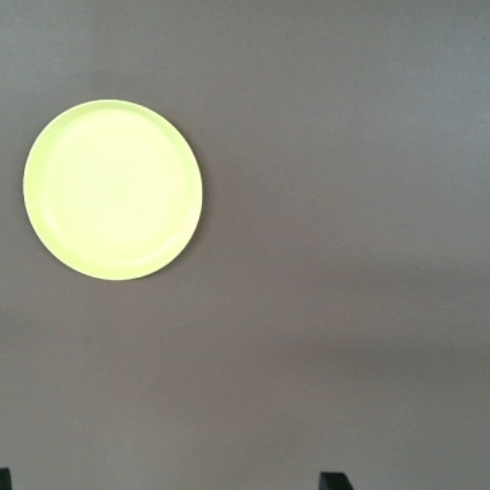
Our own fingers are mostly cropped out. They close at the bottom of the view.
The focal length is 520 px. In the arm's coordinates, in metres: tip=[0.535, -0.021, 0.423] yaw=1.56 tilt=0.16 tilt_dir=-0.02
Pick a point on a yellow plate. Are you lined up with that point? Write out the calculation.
Yellow plate: at (113, 179)
Going straight down, the gripper lands at: (192, 245)
Gap right in the image ≈ -0.081 m
Gap up in the image ≈ 0.071 m
Image right, in the arm's axes = (cos(yaw), sin(yaw)) = (cos(1.56), sin(1.56)) = (0.011, 1.000)
Image up, in the arm's axes = (-sin(yaw), cos(yaw)) = (-1.000, 0.011)
Move = gap right · image right + gap up · image up = -0.081 · (0.011, 1.000) + 0.071 · (-1.000, 0.011) = (-0.072, -0.080) m
Target = tip + move = (0.535, -0.021) + (-0.072, -0.080) = (0.463, -0.101) m
Length of the move = √((-0.072)² + (-0.080)²) = 0.108 m
Lined up (within 0.02 m)? 0.108 ≥ 0.02, so no
